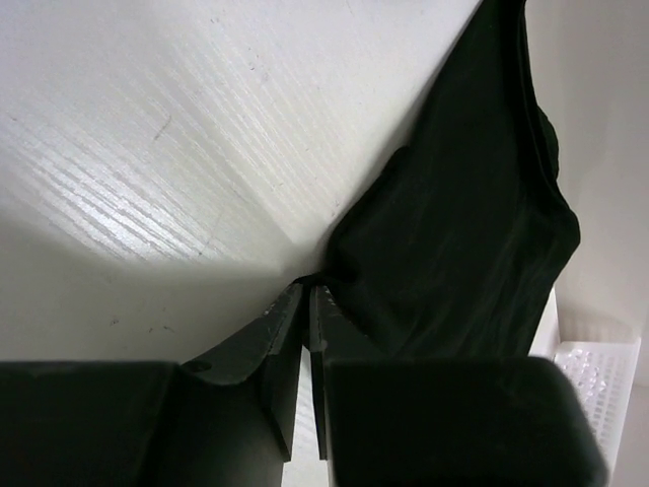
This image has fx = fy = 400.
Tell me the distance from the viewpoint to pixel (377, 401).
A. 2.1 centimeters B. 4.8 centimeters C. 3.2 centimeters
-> C
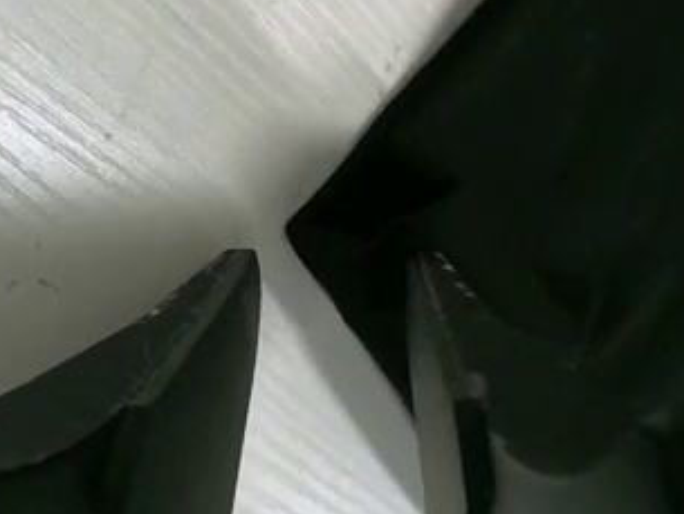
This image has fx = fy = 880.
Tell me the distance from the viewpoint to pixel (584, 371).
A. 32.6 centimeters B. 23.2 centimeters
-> B
